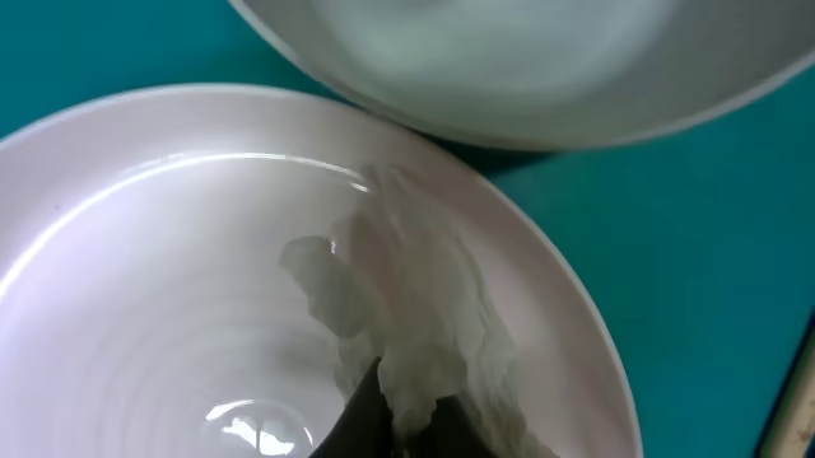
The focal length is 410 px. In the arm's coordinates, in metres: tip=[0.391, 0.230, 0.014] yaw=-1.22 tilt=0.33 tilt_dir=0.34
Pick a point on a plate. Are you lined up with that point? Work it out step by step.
Plate: at (166, 347)
Spot straight below the gripper: (403, 352)
Gap right in the image ≈ -0.063 m
Gap up in the image ≈ 0.001 m
Image right, in the arm's axes = (cos(yaw), sin(yaw)) = (cos(-1.22), sin(-1.22)) = (0.344, -0.939)
Image up, in the arm's axes = (-sin(yaw), cos(yaw)) = (0.939, 0.344)
Move = gap right × image right + gap up × image up = -0.063 × (0.344, -0.939) + 0.001 × (0.939, 0.344) = (-0.021, 0.060) m
Target = tip + move = (0.391, 0.230) + (-0.021, 0.060) = (0.370, 0.290) m
Distance to move = √((-0.021)² + 0.060²) = 0.064 m
Lined up (within 0.02 m)? 0.064 ≥ 0.02, so no
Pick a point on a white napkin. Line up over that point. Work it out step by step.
White napkin: at (389, 279)
Spot straight below the gripper: (403, 352)
Gap right in the image ≈ -0.003 m
Gap up in the image ≈ 0.020 m
Image right, in the arm's axes = (cos(yaw), sin(yaw)) = (cos(-1.22), sin(-1.22)) = (0.344, -0.939)
Image up, in the arm's axes = (-sin(yaw), cos(yaw)) = (0.939, 0.344)
Move = gap right × image right + gap up × image up = -0.003 × (0.344, -0.939) + 0.020 × (0.939, 0.344) = (0.018, 0.010) m
Target = tip + move = (0.391, 0.230) + (0.018, 0.010) = (0.409, 0.240) m
Distance to move = √(0.018² + 0.010²) = 0.021 m
Lined up to begin with (within 0.02 m)? 0.021 ≥ 0.02, so no
